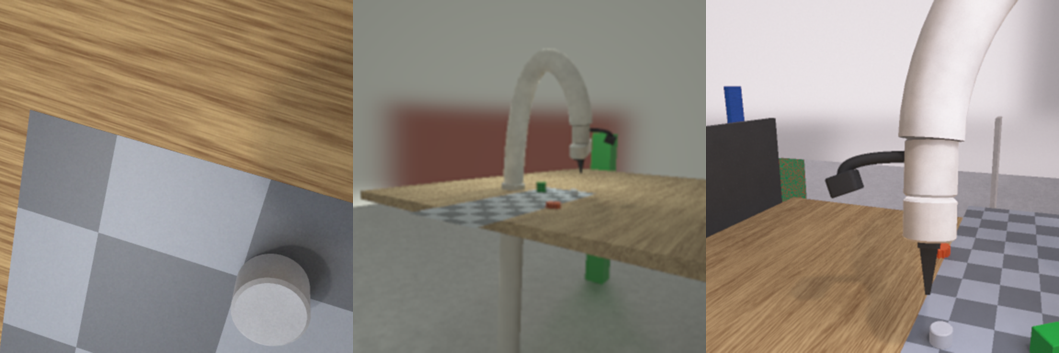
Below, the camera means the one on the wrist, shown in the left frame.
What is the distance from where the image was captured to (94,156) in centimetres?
19.9

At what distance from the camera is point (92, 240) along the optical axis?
0.694 ft

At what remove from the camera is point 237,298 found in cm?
18.4

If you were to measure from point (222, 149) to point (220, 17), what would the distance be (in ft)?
0.15

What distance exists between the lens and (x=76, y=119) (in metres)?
0.20

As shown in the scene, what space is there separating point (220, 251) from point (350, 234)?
0.05m

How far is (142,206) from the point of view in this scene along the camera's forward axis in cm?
20.2

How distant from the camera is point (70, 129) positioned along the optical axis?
0.20m

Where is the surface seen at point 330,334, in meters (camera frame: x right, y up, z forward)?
(0.059, -0.060, 0.203)

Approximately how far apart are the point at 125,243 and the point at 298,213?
0.07 m

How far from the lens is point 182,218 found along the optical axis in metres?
0.20

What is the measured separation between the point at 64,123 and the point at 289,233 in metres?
0.09

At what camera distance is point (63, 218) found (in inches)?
8.30

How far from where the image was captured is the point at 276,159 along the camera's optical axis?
0.18 m

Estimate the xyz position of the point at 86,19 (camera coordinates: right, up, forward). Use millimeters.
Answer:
(-31, 54, 183)

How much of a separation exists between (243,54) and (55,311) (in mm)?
132

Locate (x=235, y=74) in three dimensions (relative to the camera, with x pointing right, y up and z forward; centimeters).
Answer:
(2.0, 3.4, 17.9)
